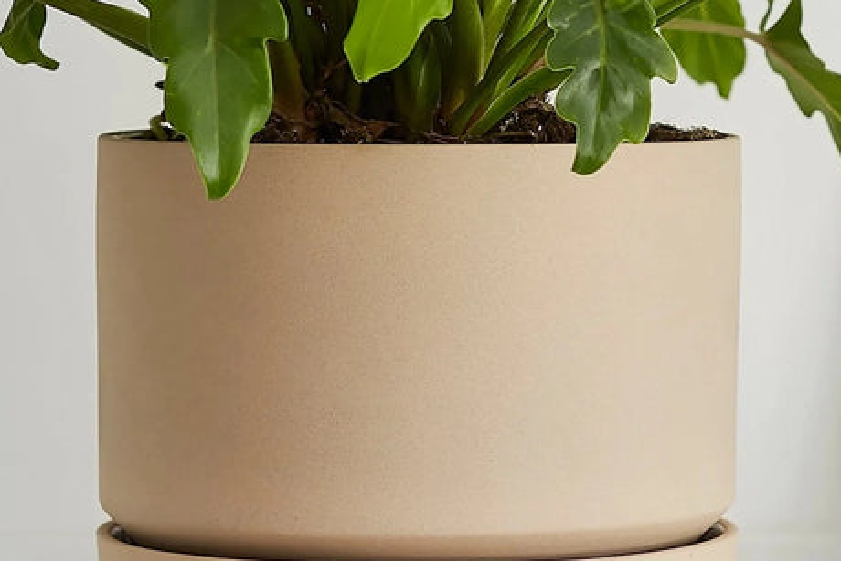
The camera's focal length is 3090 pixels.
(1) Guess how far the planter rim at [426, 145] is from the lens. [millimetres] Roughly is fine.
Solution: 1191 millimeters
(2) Give an estimate of the overall length of the planter rim at [426, 145]. [millimetres] Roughly is fine.
Solution: 262 millimeters
(3) I want to know how far the ceramic planter is from the camera. [millimetres] Roughly is fine.
Solution: 1182 millimeters
